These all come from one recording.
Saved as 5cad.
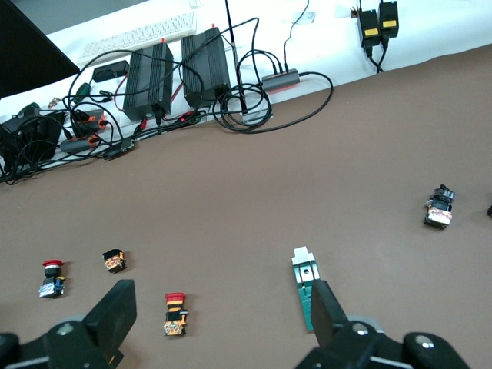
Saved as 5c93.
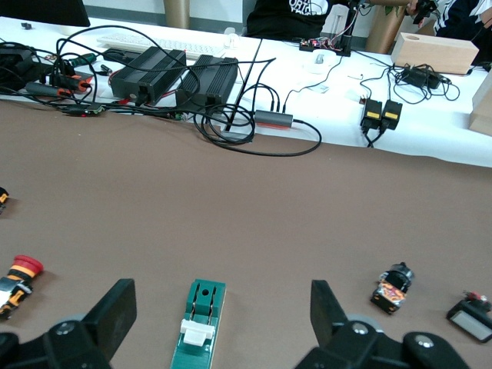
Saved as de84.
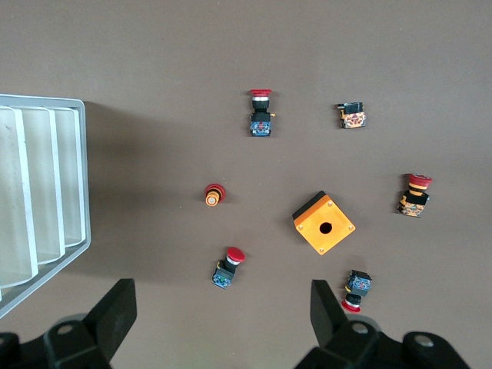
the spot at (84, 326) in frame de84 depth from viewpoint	11.3 cm.
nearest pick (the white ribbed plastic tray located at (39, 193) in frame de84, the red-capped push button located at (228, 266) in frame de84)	The white ribbed plastic tray.
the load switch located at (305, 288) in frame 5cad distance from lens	51.5 cm.
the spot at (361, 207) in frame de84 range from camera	56.9 cm.
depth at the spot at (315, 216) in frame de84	51.1 cm.
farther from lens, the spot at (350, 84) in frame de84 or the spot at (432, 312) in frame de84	The spot at (432, 312) in frame de84.
